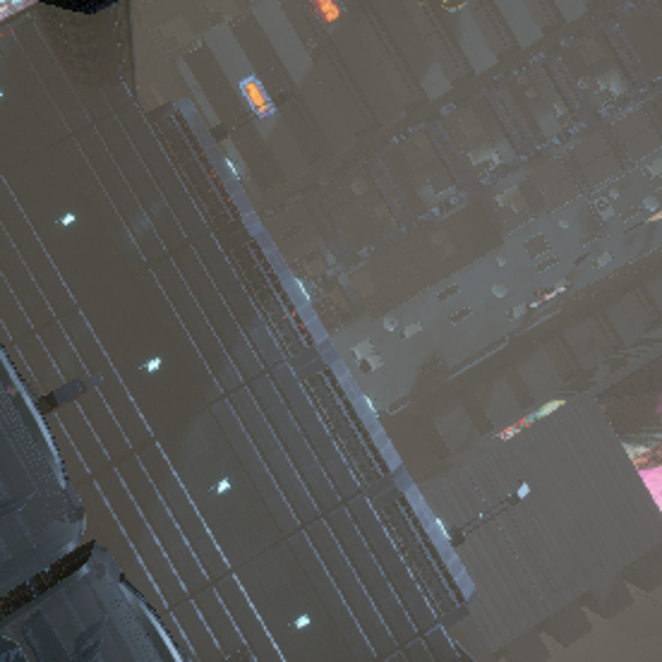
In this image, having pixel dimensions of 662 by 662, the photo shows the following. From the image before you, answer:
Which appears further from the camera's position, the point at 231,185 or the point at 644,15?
the point at 644,15

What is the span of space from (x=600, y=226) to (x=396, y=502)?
24.0 metres

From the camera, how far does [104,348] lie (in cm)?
2922

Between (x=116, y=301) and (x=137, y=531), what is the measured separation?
29.5ft

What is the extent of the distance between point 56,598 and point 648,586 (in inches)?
1442

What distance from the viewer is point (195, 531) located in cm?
2950

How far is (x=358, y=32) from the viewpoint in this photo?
4213 centimetres

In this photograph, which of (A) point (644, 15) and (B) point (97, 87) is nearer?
(B) point (97, 87)

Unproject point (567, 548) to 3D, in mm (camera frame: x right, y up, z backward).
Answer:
(12521, -11888, -45039)

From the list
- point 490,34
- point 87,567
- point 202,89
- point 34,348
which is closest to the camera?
point 87,567

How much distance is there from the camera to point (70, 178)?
95.1 feet

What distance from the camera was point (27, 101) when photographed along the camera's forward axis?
28.7 meters

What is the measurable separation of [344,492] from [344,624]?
16.8 feet

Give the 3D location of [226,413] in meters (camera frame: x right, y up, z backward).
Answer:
(-4.27, -3.23, -29.93)

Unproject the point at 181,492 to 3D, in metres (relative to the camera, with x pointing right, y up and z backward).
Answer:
(-5.98, -6.28, -29.41)

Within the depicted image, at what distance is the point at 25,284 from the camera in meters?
28.3

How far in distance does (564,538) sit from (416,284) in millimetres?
16905

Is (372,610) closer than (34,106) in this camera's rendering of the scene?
No

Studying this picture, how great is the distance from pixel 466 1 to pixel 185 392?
1080 inches

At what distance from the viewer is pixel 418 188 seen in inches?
1788

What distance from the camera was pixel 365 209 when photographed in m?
46.2

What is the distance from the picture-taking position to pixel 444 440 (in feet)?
154

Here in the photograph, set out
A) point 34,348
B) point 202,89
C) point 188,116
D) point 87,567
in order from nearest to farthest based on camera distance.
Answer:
point 87,567
point 34,348
point 188,116
point 202,89
